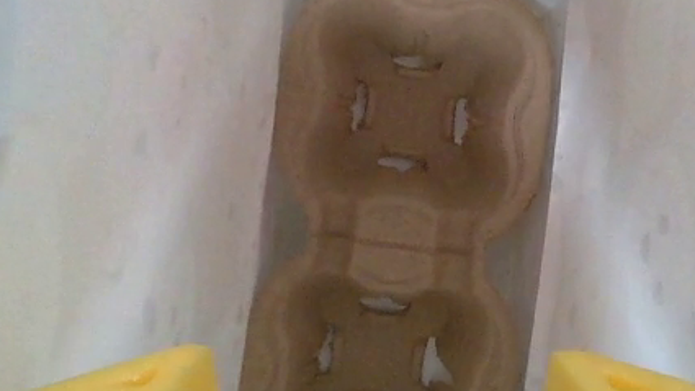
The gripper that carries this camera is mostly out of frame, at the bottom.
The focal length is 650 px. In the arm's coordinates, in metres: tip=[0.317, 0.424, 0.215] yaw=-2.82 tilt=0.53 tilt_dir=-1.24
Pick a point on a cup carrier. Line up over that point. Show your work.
Cup carrier: at (403, 241)
Spot straight below the gripper: (385, 253)
Gap right in the picture: about 0.007 m
Gap up in the picture: about 0.005 m
Picture right, in the arm's axes = (cos(yaw), sin(yaw)) = (cos(-2.82), sin(-2.82)) = (-0.949, -0.316)
Picture up, in the arm's axes = (-sin(yaw), cos(yaw)) = (0.316, -0.949)
Move = gap right * picture right + gap up * picture up = 0.007 * (-0.949, -0.316) + 0.005 * (0.316, -0.949) = (-0.005, -0.007) m
New position = tip + move = (0.317, 0.424) + (-0.005, -0.007) = (0.312, 0.417) m
Length of the move = sqrt((-0.005)^2 + (-0.007)^2) = 0.009 m
Lined up before the move (within 0.02 m)? 0.009 < 0.02, so yes
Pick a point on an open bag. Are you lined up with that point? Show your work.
Open bag: at (100, 61)
Spot straight below the gripper: (385, 253)
Gap right in the picture: about -0.045 m
Gap up in the picture: about 0.048 m
Picture right, in the arm's axes = (cos(yaw), sin(yaw)) = (cos(-2.82), sin(-2.82)) = (-0.949, -0.316)
Picture up, in the arm's axes = (-sin(yaw), cos(yaw)) = (0.316, -0.949)
Move = gap right * picture right + gap up * picture up = -0.045 * (-0.949, -0.316) + 0.048 * (0.316, -0.949) = (0.058, -0.031) m
New position = tip + move = (0.317, 0.424) + (0.058, -0.031) = (0.375, 0.393) m
Length of the move = sqrt(0.058^2 + (-0.031)^2) = 0.066 m
Lined up (within 0.02 m)? 0.066 >= 0.02, so no
